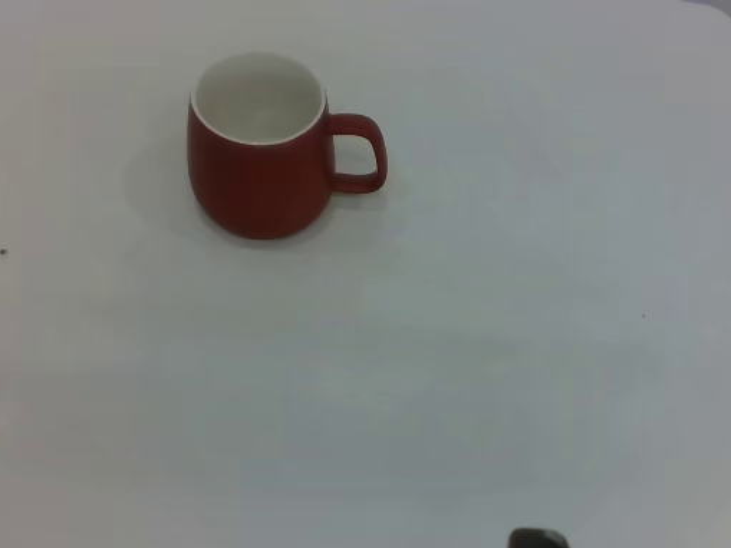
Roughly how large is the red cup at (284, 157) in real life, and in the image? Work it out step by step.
Physical span ≈ 11.2 cm
Edge pixels: (232, 58), (316, 217)
Span in pixels = sqrt((316 - 232)^2 + (217 - 58)^2) = 180 px
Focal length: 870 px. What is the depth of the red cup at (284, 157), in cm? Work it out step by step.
Distance from the camera = focal length * physical span / span in pixels = 870 * 11.2 / 180 = 54.1 cm
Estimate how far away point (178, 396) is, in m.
0.512
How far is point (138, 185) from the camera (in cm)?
58.5
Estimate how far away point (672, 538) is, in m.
0.495
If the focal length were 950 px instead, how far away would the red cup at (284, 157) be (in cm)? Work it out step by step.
Distance from the camera = focal length * physical span / span in pixels = 950 * 11.2 / 180 = 59.1 cm
